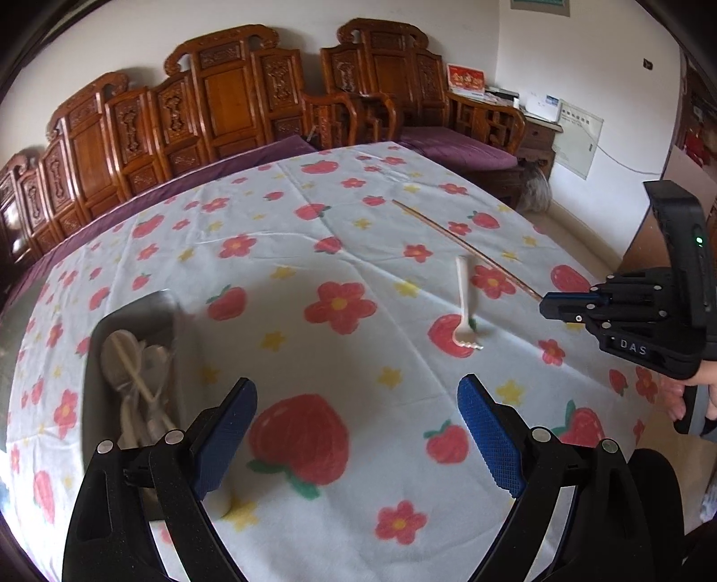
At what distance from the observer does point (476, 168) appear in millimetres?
861

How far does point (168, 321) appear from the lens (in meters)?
0.243

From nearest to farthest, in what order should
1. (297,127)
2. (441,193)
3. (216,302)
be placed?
(216,302) → (441,193) → (297,127)

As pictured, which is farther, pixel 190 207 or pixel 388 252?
pixel 190 207

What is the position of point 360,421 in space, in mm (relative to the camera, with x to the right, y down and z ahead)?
(2, 90, 200)

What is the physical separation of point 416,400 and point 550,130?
5.792ft

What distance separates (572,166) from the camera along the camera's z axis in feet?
3.685

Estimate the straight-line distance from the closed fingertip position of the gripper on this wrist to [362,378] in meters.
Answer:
0.098

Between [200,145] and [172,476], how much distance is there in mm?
1285

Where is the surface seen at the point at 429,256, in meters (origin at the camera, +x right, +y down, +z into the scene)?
(0.088, -0.059, 0.327)

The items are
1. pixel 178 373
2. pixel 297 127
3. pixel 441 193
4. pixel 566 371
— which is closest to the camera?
pixel 178 373

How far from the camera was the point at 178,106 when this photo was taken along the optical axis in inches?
29.70

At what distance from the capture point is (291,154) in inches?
34.95

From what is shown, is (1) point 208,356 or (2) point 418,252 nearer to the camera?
(1) point 208,356

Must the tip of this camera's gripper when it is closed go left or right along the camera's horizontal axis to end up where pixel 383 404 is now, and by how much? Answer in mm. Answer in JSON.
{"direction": "right", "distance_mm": 21}

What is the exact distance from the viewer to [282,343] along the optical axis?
247 millimetres

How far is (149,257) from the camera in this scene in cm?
34.9

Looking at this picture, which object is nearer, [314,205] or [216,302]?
[216,302]

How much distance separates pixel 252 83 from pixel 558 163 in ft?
5.725

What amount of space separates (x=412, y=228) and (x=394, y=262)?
80mm

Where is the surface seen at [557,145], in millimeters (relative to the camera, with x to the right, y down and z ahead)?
(1217, -973, 1141)

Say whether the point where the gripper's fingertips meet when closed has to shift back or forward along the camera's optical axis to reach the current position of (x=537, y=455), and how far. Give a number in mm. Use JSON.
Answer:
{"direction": "back", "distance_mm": 71}

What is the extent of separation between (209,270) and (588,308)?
15.77 inches

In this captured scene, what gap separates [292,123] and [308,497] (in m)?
1.308

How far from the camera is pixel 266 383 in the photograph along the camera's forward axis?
0.723 ft

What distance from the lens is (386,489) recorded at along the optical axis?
0.537 ft

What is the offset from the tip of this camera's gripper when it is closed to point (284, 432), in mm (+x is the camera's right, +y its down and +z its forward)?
(-57, 65, 62)
